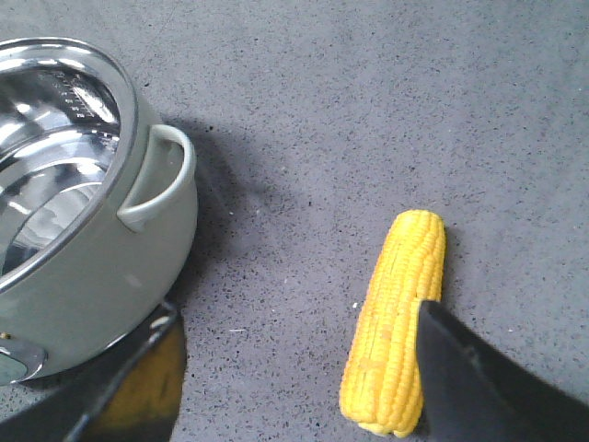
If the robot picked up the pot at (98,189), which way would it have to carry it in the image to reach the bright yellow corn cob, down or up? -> down
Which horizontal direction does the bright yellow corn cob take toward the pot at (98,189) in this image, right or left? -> left
